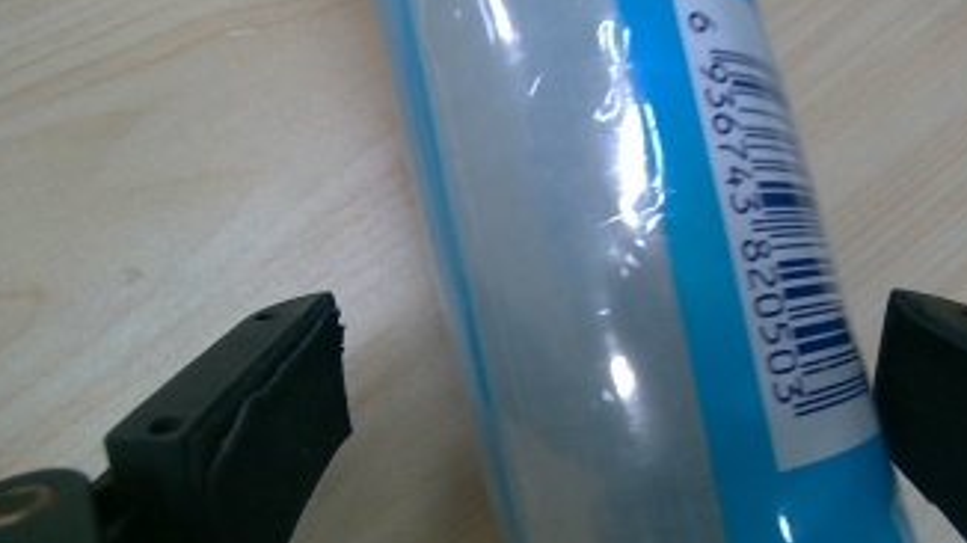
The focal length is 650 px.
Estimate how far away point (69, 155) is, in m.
0.117
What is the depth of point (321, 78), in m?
0.129
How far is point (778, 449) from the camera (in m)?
0.072
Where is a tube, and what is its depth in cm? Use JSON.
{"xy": [615, 250], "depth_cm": 7.5}
